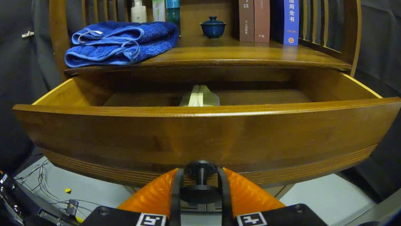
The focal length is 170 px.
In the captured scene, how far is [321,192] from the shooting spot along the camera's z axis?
0.598m

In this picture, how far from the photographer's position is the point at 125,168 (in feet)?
0.510

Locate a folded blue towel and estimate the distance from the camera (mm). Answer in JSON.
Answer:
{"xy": [121, 42], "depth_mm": 219}

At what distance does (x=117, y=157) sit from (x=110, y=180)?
0.039 m

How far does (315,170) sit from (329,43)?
34.0 centimetres

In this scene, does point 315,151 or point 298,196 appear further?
point 298,196

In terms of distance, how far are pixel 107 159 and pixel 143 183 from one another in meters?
0.046

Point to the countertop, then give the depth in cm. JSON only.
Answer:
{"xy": [230, 53], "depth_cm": 25.6}

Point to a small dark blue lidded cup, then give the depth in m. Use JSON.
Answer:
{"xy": [212, 27], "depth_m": 0.391}

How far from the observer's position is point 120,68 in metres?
0.233

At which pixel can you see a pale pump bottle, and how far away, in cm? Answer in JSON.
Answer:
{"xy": [139, 9], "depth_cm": 36.8}

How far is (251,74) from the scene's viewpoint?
38.6 centimetres

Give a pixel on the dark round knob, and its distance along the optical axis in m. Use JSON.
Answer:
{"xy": [201, 172], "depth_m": 0.133}

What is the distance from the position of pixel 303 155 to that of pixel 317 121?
4.4cm

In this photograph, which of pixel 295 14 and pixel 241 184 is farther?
pixel 295 14

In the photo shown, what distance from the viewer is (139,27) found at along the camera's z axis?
0.223 m

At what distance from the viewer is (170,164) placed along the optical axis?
0.482 feet

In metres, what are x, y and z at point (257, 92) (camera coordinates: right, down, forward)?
(0.121, -0.048, 0.353)

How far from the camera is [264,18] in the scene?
0.330 meters

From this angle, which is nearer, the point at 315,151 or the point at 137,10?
the point at 315,151

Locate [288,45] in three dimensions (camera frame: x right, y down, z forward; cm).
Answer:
(21.1, -18.3, 34.4)

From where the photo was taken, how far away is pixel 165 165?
148 millimetres

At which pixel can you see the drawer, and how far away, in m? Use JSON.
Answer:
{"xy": [207, 136], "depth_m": 0.129}
